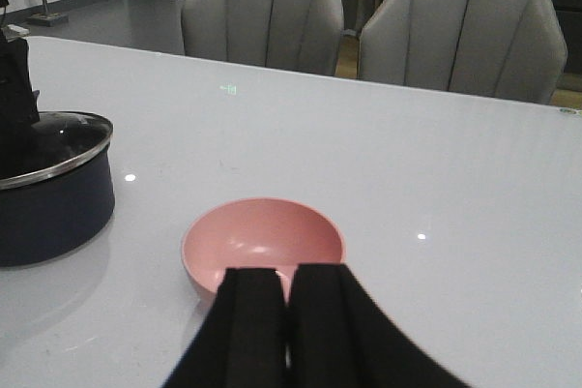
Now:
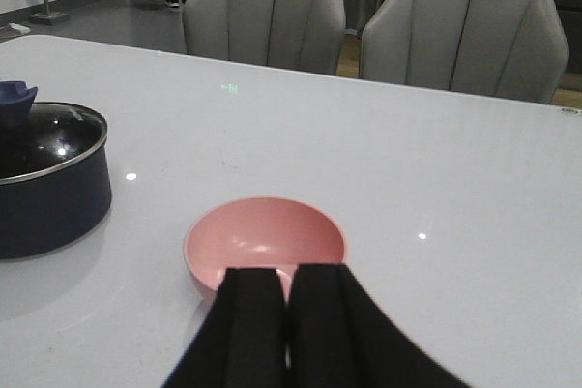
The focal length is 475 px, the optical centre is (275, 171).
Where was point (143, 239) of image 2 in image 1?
[141, 240]
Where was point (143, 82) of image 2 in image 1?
[141, 83]
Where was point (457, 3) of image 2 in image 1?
[456, 3]
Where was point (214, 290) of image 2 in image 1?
[212, 291]
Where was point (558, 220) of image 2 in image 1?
[556, 220]
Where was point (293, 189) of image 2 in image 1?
[291, 190]
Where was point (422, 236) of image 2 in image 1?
[422, 236]
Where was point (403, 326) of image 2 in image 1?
[402, 327]
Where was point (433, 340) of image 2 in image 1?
[432, 341]
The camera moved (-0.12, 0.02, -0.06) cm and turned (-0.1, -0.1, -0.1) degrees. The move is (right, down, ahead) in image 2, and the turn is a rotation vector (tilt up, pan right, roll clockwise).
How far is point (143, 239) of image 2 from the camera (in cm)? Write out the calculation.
Match in image 1: (141, 240)
Lens distortion: small
With the camera's turn undone = (141, 240) rotated by (0.1, 0.1, 0.1) degrees = (142, 239)
Disparity in x = 142 - 143 = -1 px, too small to triangulate
Depth ≈ 48.2 cm
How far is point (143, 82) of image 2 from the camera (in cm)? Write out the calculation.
Match in image 1: (141, 83)
Lens distortion: small
With the camera's turn undone = (141, 83) rotated by (0.1, 0.1, 0.1) degrees = (142, 82)
Disparity in x = 142 - 143 = -1 px, too small to triangulate
Depth ≈ 86.2 cm
